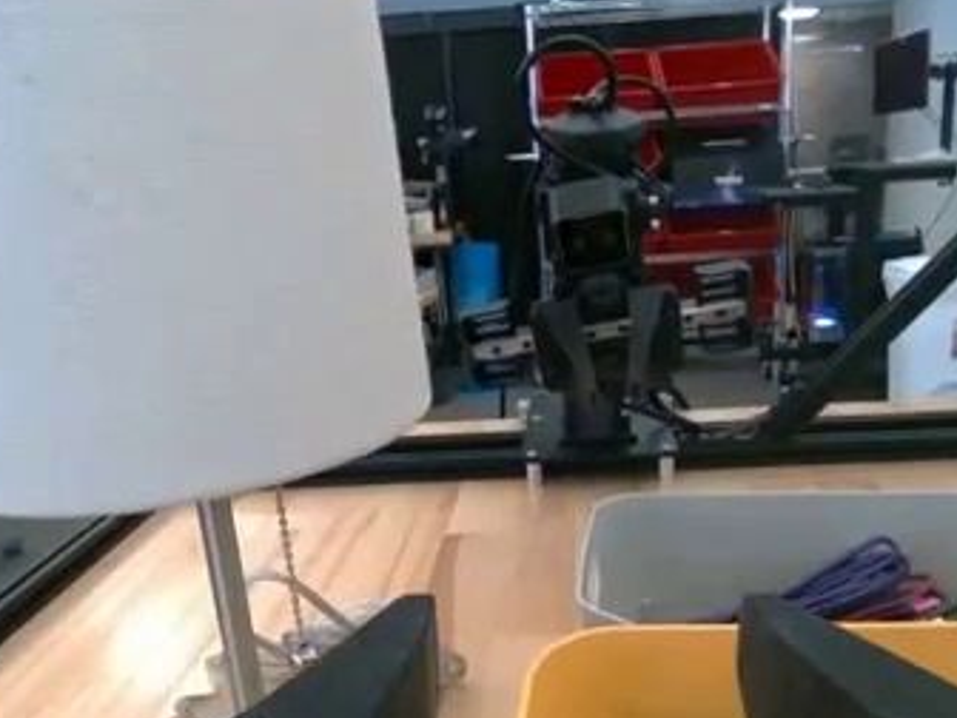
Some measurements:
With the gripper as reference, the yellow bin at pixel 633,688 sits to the right.
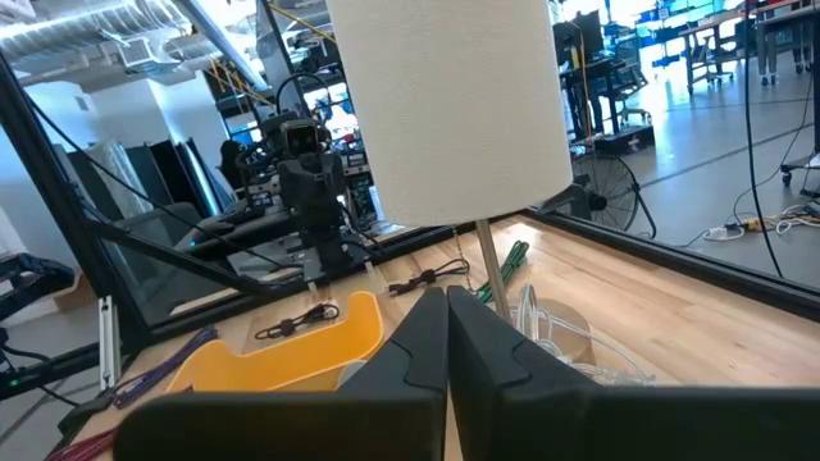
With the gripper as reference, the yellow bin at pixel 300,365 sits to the left.
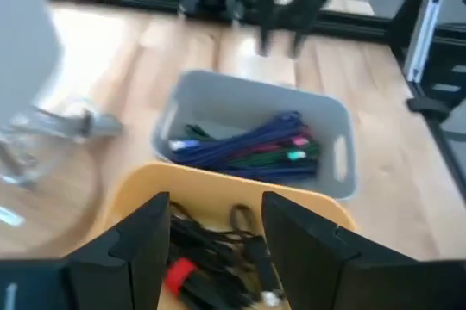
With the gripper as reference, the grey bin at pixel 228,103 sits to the right.
